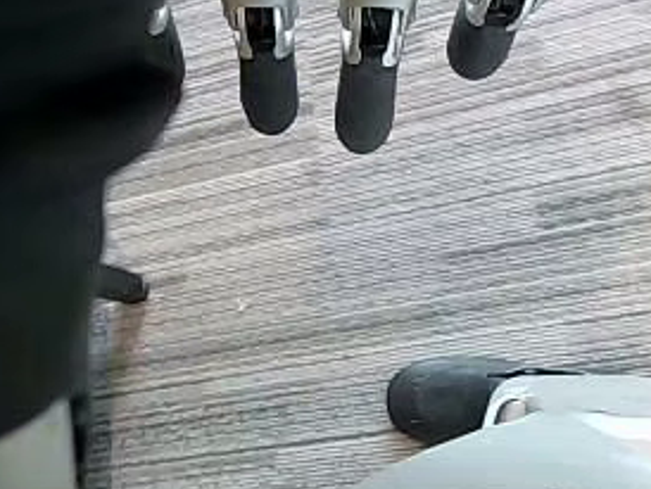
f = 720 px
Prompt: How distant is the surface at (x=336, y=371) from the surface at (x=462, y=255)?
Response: about 13.7 cm

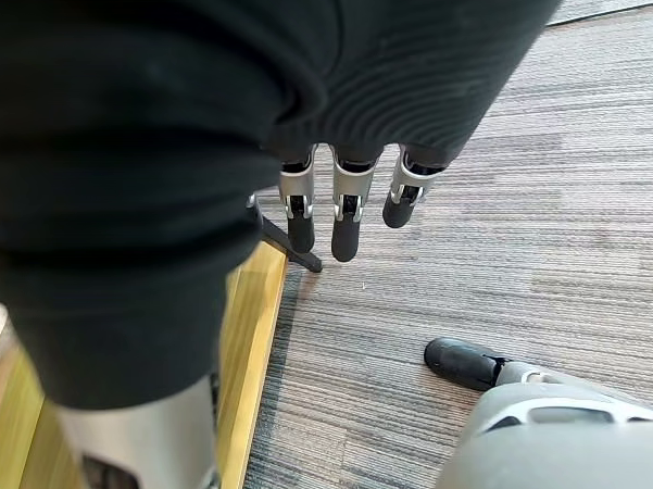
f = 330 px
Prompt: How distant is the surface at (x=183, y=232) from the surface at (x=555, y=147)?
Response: about 64.1 cm

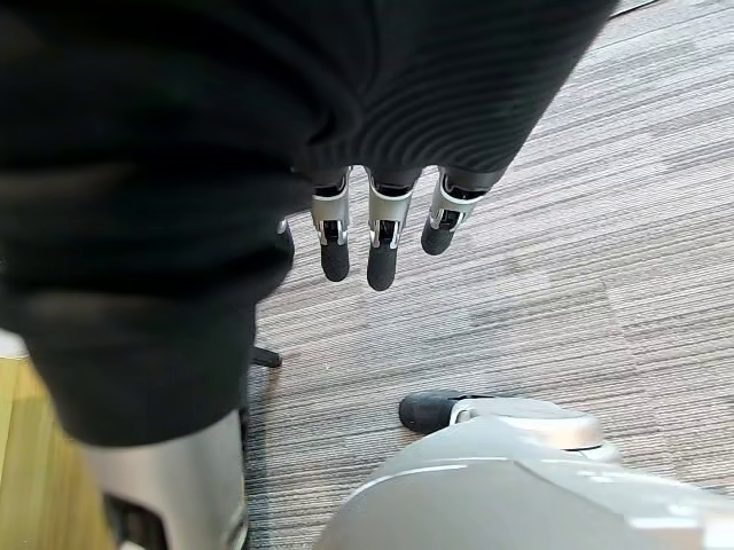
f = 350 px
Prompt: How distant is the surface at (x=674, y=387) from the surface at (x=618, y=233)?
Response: about 22.6 cm

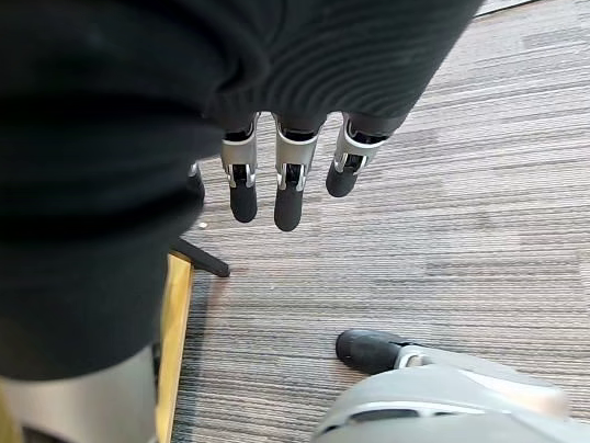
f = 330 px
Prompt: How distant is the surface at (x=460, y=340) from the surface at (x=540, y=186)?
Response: about 26.2 cm

